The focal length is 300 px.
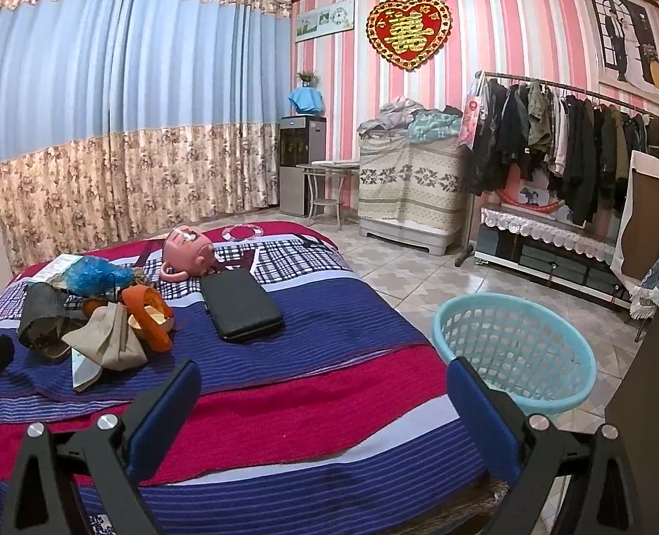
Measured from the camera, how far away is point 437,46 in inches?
74.70

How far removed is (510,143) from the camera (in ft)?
4.783

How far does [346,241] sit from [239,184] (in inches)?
53.79

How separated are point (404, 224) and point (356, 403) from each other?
2.012m

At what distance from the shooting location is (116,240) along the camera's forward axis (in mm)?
2064

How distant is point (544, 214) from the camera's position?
177.0 centimetres

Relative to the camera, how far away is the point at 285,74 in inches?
111.45

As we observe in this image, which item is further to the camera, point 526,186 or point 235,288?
point 526,186

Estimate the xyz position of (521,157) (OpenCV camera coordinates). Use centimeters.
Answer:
(121.3, -69.3, 150.6)

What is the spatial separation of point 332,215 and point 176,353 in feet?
8.960

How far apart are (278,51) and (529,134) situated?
2.703 meters

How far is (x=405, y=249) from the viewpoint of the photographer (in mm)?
2182

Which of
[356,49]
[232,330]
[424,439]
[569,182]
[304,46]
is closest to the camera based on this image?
[424,439]

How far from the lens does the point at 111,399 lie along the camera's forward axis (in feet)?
0.695

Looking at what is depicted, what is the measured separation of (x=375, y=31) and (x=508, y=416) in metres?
3.122

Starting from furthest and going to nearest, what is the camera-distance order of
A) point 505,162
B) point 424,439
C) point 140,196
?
1. point 140,196
2. point 505,162
3. point 424,439

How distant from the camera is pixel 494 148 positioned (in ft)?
4.993

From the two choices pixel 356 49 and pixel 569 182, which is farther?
pixel 356 49

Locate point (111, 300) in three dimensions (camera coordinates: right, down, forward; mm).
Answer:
(-304, 45, 333)

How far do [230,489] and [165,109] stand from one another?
278.6 cm

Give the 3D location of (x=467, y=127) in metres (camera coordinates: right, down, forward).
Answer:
(0.892, -0.898, 1.621)

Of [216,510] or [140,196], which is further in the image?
[140,196]

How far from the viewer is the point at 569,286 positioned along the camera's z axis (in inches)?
59.69
